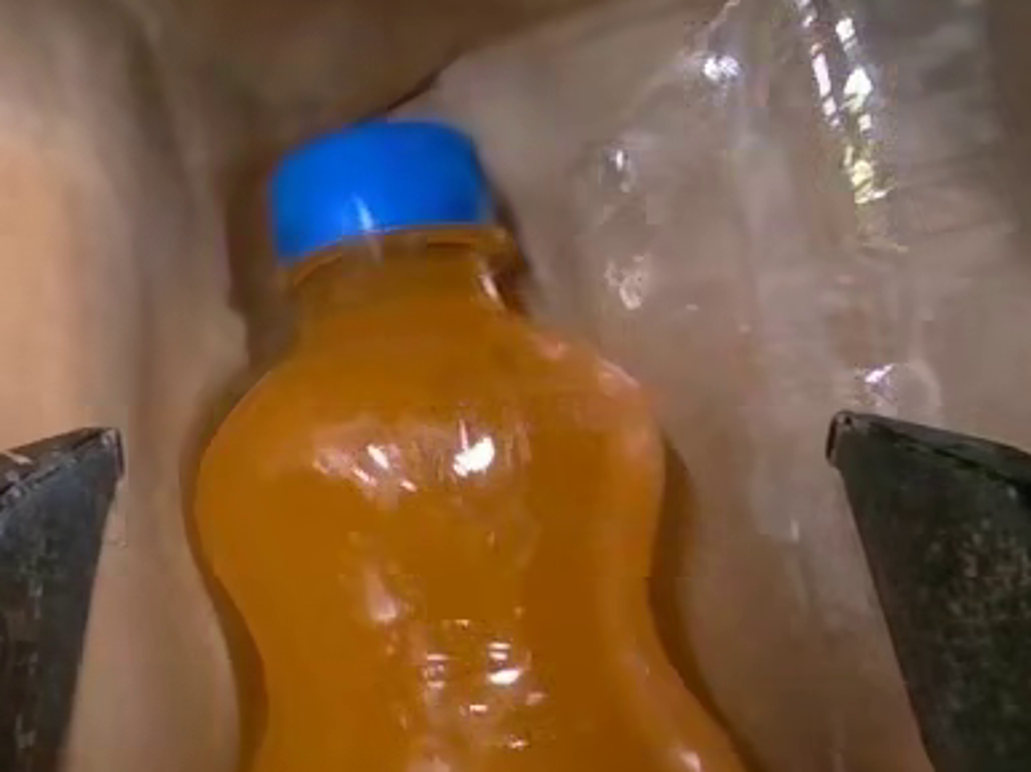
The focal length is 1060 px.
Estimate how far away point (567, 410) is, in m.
0.118
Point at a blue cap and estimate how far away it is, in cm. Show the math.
Position in the image: (377, 185)
Edge pixels: (268, 205), (480, 161)
Size in pixels = √((480 - 268)² + (205 - 161)²) = 217 px
True size ≈ 2.7 cm
Depth = focal length · true size / size in pixels = 1060 · 2.7 / 217 = 13.2 cm
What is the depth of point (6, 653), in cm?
7.5
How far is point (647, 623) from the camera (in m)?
0.116
